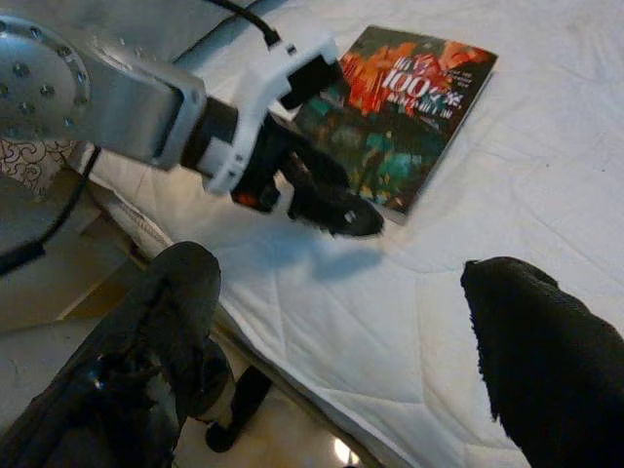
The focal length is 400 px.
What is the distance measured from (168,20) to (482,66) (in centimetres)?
31.6

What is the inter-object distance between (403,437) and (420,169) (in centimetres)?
21.1

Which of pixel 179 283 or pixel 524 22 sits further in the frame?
pixel 524 22

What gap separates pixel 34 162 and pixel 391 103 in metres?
0.368

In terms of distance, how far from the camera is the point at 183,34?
0.427 metres

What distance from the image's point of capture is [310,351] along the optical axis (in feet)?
1.051

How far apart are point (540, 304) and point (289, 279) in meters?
0.265

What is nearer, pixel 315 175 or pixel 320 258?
pixel 315 175

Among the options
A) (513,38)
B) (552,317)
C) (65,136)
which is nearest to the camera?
(552,317)

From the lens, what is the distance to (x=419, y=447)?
28.5cm

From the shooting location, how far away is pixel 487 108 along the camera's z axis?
1.212 ft

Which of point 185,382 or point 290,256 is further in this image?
point 290,256

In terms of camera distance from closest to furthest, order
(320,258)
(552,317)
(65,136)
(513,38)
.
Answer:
(552,317)
(65,136)
(320,258)
(513,38)

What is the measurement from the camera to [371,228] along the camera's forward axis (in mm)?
268

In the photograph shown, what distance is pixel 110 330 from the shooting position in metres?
0.066

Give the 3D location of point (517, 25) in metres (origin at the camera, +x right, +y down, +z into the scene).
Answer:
(0.227, -0.223, 0.426)

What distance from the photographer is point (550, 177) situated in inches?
12.68

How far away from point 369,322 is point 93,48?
24.0cm

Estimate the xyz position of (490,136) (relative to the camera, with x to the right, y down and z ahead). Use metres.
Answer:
(0.163, -0.084, 0.352)

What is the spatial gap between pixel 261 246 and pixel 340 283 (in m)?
0.080

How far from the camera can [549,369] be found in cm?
6.9

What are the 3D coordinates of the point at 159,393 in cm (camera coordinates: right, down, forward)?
(-2.4, 2.6, 6.4)

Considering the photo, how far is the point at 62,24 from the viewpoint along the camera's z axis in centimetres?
16.8
